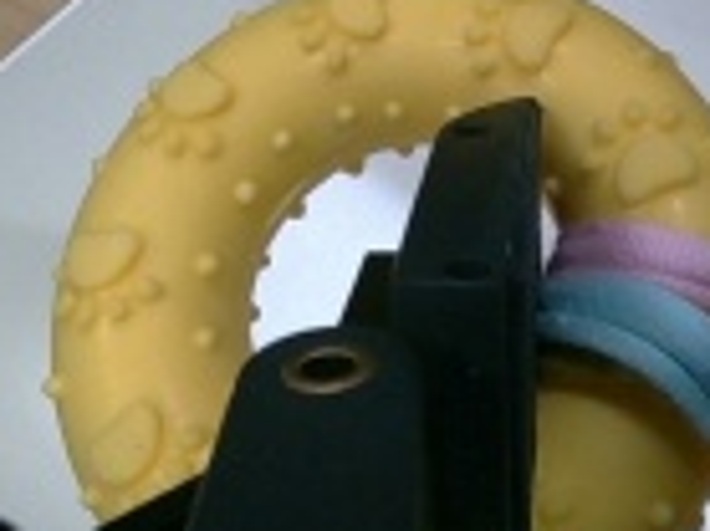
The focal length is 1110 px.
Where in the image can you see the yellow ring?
(349, 288)

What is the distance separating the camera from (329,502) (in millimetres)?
62

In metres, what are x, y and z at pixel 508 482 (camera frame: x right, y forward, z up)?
(0.011, 0.078, -0.015)

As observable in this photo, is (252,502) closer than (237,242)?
Yes

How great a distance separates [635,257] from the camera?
94mm

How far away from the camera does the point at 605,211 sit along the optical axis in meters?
0.10

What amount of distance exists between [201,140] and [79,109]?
22.0 centimetres

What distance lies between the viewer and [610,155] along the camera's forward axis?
0.344 ft

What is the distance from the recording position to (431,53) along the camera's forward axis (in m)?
0.11

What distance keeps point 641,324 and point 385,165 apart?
0.27m

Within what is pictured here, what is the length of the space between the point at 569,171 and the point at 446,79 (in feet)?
0.05

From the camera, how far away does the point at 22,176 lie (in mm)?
320

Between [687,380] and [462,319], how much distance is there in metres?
0.03

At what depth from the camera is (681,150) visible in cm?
10.3

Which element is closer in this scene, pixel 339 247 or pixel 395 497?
pixel 395 497

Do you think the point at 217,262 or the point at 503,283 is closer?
the point at 503,283

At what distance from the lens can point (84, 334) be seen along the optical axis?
0.11 meters

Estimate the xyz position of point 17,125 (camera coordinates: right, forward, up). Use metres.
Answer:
(-0.085, 0.308, 0.037)
